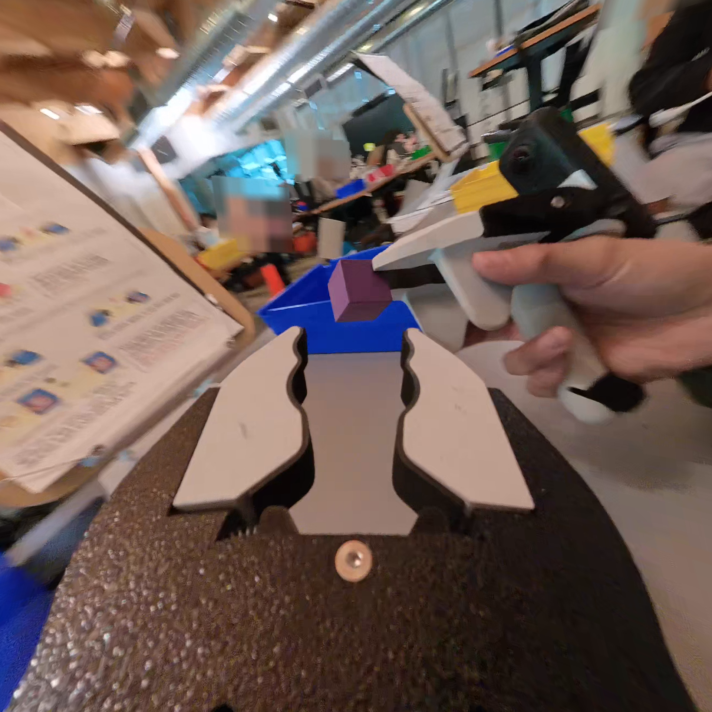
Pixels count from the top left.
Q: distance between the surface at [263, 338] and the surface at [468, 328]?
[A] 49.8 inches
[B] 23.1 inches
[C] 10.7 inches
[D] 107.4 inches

[B]

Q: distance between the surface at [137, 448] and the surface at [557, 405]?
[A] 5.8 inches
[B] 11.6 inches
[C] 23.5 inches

[C]

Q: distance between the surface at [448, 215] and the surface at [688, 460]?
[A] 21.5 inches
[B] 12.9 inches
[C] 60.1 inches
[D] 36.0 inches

[D]

